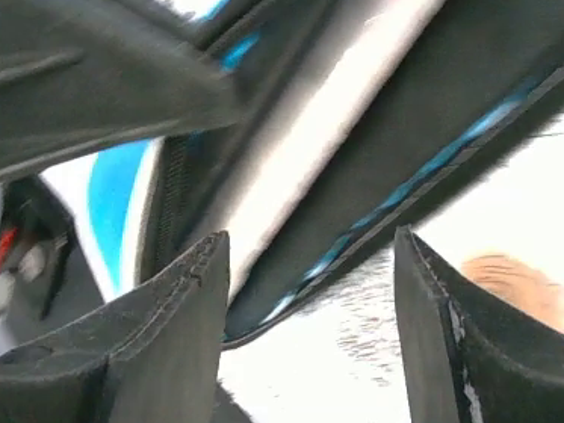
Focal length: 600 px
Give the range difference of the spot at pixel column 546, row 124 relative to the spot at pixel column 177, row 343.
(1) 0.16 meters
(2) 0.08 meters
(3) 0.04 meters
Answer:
2
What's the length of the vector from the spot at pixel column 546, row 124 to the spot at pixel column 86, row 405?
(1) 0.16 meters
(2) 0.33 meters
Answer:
1
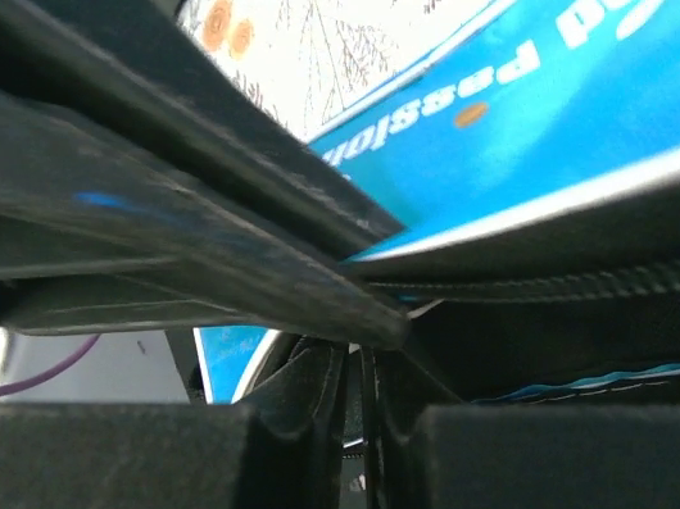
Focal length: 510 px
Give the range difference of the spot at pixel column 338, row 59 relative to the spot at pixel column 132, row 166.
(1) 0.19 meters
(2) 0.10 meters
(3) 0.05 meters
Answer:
1
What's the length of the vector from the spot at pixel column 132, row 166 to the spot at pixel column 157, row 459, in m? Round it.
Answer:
0.04 meters.
